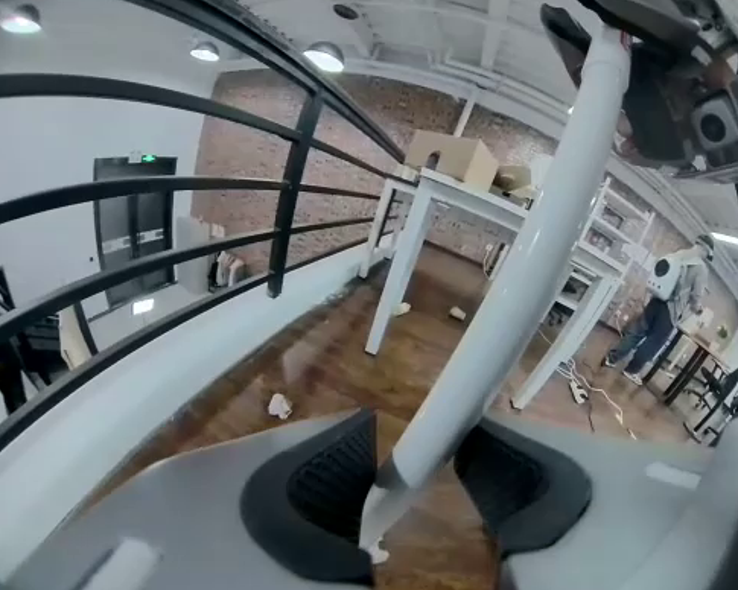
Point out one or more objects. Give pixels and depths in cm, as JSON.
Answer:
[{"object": "paper ball", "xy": [277, 405], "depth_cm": 66.2}]

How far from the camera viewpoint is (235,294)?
0.768 meters

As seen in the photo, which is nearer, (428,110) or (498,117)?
(498,117)

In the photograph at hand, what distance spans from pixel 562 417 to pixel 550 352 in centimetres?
48.3

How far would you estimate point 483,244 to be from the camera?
3350 mm

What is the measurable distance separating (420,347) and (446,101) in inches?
146.12

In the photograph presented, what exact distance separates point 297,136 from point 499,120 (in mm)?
3519

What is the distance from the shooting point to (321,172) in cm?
385.3

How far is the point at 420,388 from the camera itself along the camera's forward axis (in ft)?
2.892

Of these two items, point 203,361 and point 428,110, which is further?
point 428,110

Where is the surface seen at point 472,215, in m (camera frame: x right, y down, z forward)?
(0.481, -0.386, 0.984)

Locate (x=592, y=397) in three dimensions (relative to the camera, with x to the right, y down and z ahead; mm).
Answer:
(1470, 707, 1018)

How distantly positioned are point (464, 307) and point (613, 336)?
3.393 m

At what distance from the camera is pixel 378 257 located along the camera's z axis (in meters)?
2.149

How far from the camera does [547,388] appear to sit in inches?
40.91

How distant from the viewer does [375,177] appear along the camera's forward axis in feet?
11.805

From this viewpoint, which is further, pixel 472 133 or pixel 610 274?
pixel 472 133

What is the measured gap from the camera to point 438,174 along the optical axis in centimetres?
63.8
